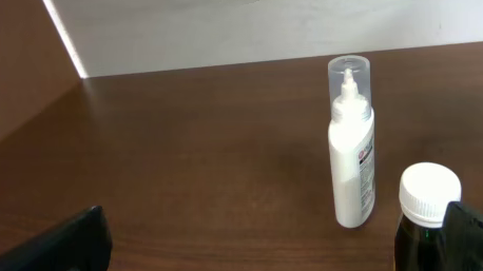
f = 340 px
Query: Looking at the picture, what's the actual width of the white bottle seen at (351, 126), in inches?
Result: Maybe 1.3 in.
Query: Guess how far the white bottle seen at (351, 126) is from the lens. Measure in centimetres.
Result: Approximately 24.5 cm.
